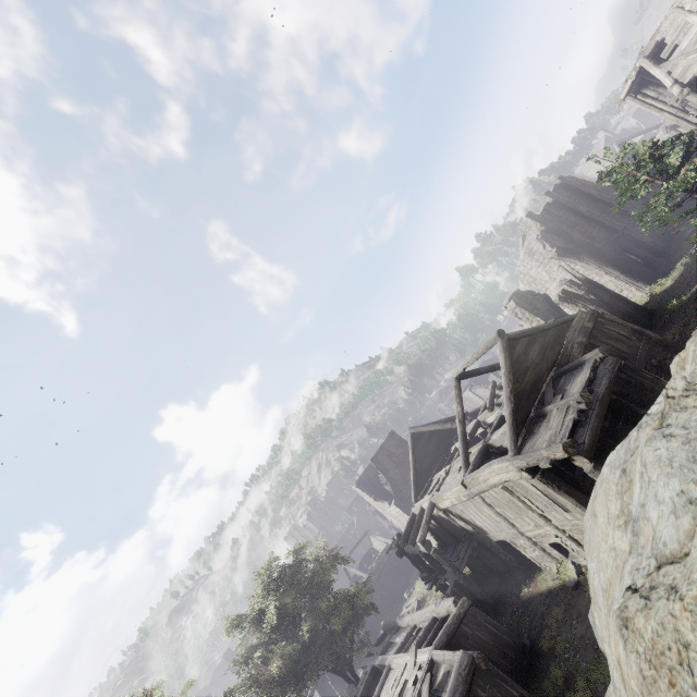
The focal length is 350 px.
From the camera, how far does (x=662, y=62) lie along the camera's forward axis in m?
23.1

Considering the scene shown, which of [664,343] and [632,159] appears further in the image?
[632,159]

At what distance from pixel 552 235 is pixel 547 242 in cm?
171

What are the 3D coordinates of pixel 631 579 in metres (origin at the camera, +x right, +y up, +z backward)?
(2.17, -1.78, -2.68)

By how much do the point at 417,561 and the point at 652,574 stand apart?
77.5 ft

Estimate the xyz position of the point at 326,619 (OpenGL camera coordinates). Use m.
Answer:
(-1.45, -17.63, -22.70)

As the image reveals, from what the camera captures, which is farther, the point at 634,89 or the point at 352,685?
the point at 634,89

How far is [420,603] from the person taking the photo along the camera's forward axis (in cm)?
2888

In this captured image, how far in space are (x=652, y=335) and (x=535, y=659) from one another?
14.3 metres

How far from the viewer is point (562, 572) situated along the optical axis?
14828 mm

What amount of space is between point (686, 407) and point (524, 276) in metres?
35.1

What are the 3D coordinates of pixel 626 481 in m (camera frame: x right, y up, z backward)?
(2.70, -1.30, -3.39)

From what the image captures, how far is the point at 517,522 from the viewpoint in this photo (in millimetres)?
15109

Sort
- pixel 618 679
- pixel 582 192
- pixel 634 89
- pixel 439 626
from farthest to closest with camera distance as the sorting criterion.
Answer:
pixel 582 192 → pixel 634 89 → pixel 439 626 → pixel 618 679

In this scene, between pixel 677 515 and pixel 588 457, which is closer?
pixel 677 515

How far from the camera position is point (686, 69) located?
19.8 metres

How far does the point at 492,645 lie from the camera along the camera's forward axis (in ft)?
43.4

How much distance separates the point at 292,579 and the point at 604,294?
96.6 feet

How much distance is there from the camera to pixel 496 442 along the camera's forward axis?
16406 mm

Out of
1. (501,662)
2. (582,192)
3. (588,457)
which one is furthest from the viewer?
(582,192)

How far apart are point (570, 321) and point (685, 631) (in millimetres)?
17077

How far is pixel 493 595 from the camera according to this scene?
19.2m

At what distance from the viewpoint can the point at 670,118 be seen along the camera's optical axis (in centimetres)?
2445
